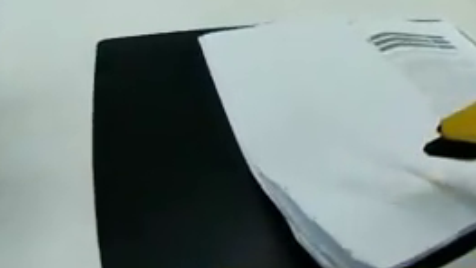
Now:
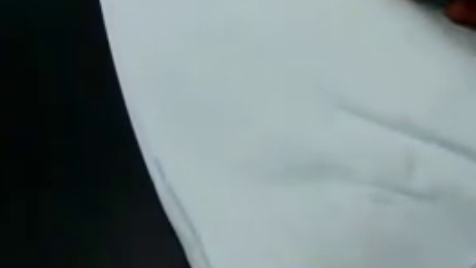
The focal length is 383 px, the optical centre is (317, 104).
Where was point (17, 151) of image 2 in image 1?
[164, 163]
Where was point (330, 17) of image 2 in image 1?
[367, 102]
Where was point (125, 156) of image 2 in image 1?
[240, 173]
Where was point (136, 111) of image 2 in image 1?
[246, 149]
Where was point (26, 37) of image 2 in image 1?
[159, 92]
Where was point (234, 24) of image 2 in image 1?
[305, 102]
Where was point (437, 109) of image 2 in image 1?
[430, 163]
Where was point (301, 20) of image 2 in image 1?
[348, 103]
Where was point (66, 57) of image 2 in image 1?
[192, 110]
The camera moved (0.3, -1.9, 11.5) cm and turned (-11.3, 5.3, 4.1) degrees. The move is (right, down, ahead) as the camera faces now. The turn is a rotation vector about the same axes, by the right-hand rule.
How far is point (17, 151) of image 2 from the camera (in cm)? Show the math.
Same point in image 1: (164, 163)
Lens distortion: too large to triangulate
Estimated depth ≈ 12.8 cm
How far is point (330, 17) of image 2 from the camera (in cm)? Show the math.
Same point in image 1: (367, 102)
Lens distortion: small
Corrected for the turn = (367, 102) rotated by (11.3, -5.3, -4.1) degrees = (329, 23)
Shift in y = 23 - 17 = 6 px, too small to triangulate
Estimated depth ≈ 22.3 cm
